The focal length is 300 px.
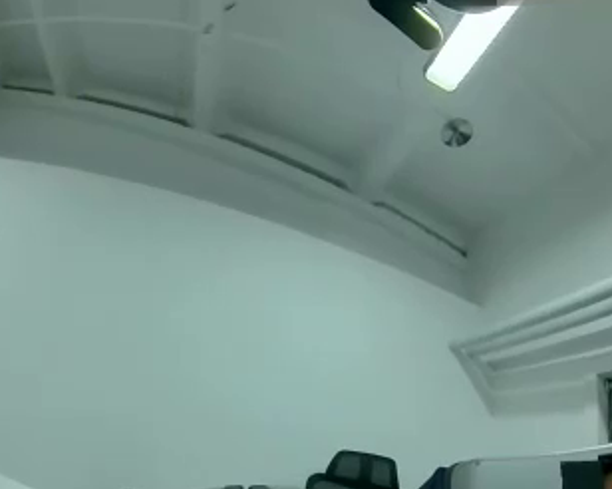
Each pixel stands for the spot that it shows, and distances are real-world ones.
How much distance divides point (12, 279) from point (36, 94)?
7.380 feet

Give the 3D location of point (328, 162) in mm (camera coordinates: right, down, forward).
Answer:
(216, -759, 2889)

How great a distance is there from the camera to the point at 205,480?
109.4cm

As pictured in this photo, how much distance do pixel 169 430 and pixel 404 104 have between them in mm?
2615

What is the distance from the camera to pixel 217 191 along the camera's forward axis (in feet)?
7.67

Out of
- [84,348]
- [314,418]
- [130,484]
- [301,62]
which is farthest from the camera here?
[301,62]

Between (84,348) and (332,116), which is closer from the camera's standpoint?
(84,348)

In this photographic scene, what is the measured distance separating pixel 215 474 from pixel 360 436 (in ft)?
2.85

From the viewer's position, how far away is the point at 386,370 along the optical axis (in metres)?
1.82

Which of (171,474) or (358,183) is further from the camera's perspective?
(358,183)

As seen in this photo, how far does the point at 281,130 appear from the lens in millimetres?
2723

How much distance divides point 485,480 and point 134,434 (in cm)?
156.1

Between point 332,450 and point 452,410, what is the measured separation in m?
1.00

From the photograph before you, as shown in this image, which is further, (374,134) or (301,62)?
(374,134)

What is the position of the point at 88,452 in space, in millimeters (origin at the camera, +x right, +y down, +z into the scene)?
(-1039, 959, 953)

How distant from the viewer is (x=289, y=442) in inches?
53.21

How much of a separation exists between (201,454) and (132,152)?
2356 mm

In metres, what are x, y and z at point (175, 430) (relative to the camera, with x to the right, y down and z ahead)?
(-0.627, 0.900, 1.179)

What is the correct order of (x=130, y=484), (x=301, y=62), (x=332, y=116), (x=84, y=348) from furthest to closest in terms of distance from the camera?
(x=332, y=116) > (x=301, y=62) > (x=84, y=348) > (x=130, y=484)

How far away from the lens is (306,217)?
2.51 m

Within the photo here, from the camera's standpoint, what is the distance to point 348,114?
2.50 m

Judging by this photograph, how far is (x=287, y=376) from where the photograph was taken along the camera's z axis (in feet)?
5.08

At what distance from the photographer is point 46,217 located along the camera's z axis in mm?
1548
